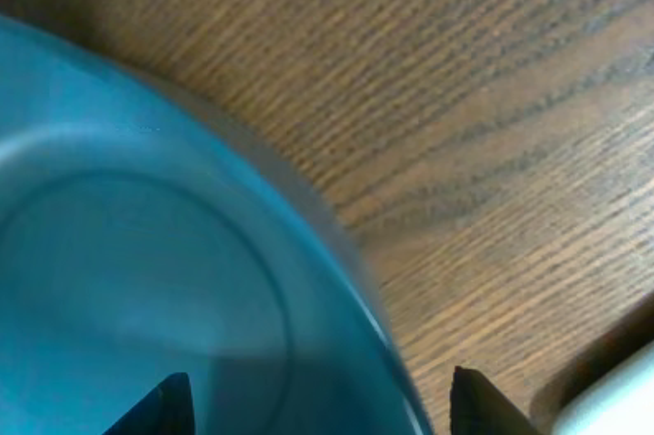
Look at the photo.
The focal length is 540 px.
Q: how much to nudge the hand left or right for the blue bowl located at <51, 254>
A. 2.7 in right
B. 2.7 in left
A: B. 2.7 in left
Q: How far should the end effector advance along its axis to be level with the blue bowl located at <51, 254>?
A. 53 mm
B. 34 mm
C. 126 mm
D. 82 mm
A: A. 53 mm
